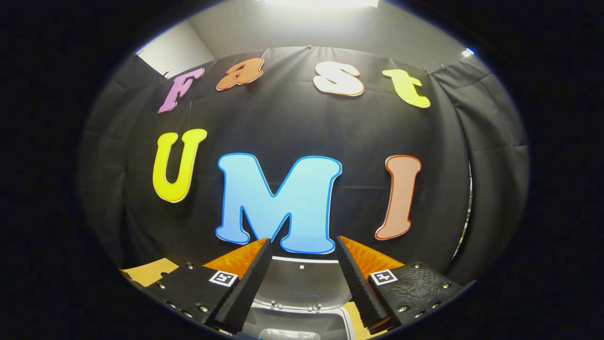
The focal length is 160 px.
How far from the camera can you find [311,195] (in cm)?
36.0

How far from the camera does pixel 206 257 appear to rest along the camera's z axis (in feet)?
1.243

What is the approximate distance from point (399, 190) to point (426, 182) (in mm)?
133

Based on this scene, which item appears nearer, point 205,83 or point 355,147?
point 355,147

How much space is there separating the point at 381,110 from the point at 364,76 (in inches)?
8.19

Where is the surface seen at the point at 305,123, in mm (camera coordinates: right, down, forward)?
(5, -165, 404)

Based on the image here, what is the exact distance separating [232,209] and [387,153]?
470 mm

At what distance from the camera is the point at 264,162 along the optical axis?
384 mm

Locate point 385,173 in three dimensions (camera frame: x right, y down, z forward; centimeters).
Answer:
(22.7, -0.5, 37.6)

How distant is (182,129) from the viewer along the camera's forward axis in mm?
410

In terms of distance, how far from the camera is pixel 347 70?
17.74 inches

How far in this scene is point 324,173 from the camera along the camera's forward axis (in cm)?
36.3

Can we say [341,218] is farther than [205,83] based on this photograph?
No

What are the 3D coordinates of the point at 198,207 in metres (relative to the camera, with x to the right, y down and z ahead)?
(-0.332, 0.118, 0.383)

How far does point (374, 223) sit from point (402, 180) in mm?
159

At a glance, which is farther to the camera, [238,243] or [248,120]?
[248,120]

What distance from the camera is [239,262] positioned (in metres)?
0.091

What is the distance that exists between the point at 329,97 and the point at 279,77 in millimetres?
209

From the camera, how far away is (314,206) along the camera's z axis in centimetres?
35.7

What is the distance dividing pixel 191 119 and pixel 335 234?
658mm

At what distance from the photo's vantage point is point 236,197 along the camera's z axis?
0.370 metres
